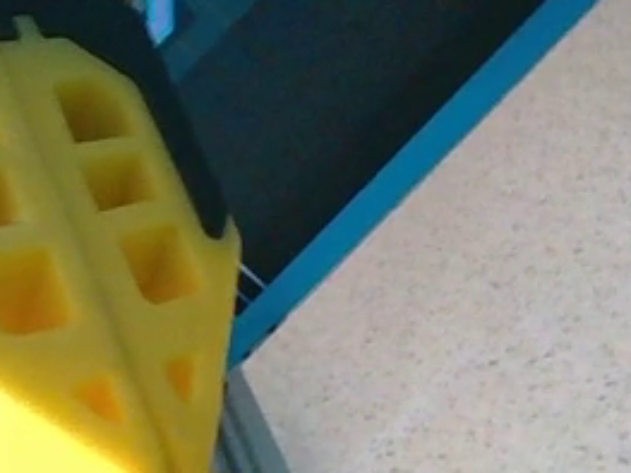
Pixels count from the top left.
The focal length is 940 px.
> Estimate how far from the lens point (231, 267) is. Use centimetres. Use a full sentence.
Point (231, 267) is at a depth of 12 cm.
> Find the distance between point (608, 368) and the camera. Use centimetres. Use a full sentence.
The picture puts point (608, 368) at a depth of 47 cm.
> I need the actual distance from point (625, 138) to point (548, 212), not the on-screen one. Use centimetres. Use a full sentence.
Taking depth into account, point (625, 138) and point (548, 212) are 6 cm apart.
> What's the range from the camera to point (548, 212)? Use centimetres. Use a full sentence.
The picture puts point (548, 212) at a depth of 58 cm.
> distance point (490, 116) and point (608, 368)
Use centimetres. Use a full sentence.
Point (608, 368) lies at a distance from point (490, 116) of about 28 cm.
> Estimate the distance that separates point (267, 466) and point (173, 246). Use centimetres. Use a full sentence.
The actual distance between point (267, 466) and point (173, 246) is close to 51 cm.
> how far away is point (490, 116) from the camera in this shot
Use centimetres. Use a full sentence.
From the viewpoint of this photo, point (490, 116) is 70 cm away.
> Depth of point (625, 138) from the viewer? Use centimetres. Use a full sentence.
The camera's distance to point (625, 138) comes out to 58 cm.
